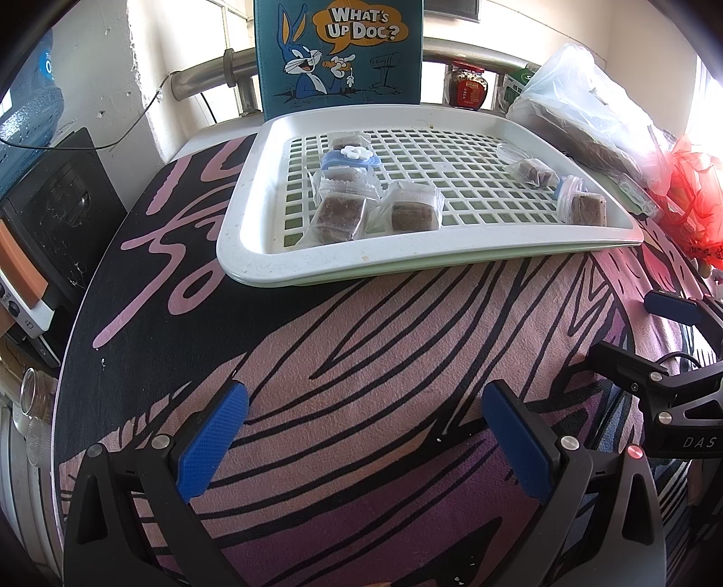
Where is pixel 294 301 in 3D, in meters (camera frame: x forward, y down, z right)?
(0.141, -0.001, -0.036)

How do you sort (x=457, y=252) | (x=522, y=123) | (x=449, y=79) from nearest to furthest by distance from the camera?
(x=457, y=252) → (x=522, y=123) → (x=449, y=79)

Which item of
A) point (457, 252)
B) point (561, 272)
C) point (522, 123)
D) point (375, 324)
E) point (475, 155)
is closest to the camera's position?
point (457, 252)

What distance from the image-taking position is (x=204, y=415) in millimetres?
78

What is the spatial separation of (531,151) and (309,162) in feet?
0.837

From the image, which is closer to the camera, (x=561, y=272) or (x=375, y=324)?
(x=375, y=324)

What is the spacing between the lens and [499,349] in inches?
4.85

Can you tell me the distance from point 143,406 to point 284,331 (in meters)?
0.089

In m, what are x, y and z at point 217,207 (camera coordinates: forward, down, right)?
(0.197, -0.078, -0.120)

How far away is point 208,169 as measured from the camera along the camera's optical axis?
247 millimetres

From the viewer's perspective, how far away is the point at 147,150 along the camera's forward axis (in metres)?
0.282

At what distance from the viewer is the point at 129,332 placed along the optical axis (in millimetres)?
127

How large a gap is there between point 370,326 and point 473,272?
0.232 ft

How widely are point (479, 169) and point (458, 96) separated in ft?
1.111

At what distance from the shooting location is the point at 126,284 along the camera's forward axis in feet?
0.489

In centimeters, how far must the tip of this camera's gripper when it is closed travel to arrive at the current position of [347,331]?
2.3

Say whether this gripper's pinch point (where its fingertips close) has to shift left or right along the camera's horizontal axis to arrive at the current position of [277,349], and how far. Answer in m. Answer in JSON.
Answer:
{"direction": "left", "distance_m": 0.040}

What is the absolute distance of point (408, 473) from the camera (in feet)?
0.301

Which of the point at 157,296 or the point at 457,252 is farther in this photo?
the point at 157,296

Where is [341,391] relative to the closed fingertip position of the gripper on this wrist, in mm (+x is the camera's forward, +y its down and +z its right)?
(-17, 3, -9)

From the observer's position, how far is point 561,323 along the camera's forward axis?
13.1 centimetres

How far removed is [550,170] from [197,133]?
1.777ft

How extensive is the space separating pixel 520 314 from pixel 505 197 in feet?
0.347

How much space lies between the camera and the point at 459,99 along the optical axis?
0.402 m

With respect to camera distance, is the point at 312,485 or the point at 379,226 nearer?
the point at 312,485

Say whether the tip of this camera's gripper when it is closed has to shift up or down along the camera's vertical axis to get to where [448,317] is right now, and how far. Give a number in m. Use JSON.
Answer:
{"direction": "up", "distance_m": 0.028}

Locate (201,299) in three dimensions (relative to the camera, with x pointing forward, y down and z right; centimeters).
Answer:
(14.2, -0.2, -9.4)
